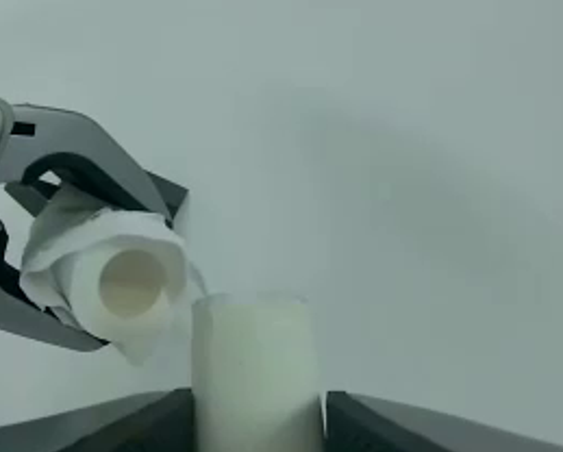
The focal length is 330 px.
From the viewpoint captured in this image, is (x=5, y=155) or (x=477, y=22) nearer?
(x=5, y=155)

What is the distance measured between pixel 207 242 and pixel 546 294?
30.5 cm

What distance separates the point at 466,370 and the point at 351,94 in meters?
0.261

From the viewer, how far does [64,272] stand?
0.135 meters

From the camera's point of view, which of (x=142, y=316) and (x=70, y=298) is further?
(x=142, y=316)

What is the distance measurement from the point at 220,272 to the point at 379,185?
161 millimetres

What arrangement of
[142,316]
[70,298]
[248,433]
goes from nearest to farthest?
[248,433] → [70,298] → [142,316]

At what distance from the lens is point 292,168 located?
293 mm

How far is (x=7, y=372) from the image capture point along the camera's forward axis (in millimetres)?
332

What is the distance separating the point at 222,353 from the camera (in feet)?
0.324

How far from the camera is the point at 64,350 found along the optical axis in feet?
1.038

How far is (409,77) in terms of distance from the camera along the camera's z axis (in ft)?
0.921

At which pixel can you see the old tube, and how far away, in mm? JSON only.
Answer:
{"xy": [257, 398], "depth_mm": 97}

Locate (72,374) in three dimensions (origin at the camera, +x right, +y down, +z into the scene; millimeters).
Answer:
(-234, 170, 310)

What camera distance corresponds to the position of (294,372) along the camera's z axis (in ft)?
0.328

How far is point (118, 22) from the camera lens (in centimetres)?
36.2

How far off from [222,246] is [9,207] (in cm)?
31.5

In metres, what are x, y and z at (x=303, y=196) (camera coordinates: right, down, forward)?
(0.019, -0.026, 0.287)
